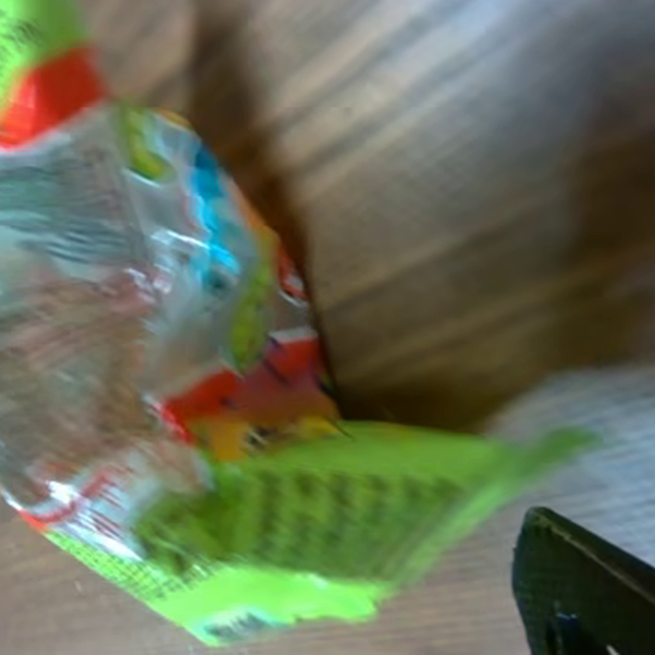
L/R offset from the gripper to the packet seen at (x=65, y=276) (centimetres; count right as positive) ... -3
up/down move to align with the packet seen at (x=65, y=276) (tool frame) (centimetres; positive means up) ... 4
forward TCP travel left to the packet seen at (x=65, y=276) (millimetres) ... 16
